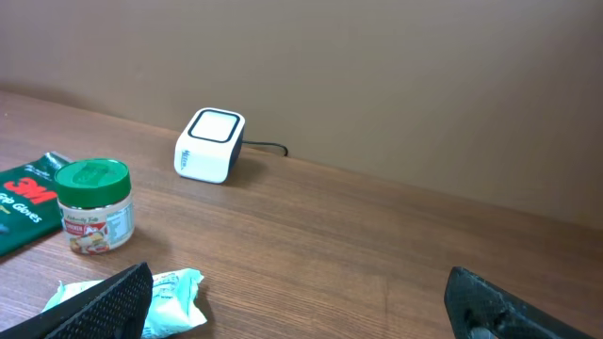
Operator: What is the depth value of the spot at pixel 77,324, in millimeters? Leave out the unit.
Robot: 64
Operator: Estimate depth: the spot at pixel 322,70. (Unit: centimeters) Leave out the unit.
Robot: 56.4
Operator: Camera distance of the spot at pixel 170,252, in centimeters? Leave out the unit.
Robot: 34.5
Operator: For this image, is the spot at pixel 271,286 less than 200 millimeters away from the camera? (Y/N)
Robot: N
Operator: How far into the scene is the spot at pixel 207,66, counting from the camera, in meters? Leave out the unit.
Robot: 0.602
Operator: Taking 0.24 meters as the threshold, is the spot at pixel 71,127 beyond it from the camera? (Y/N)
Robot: Y
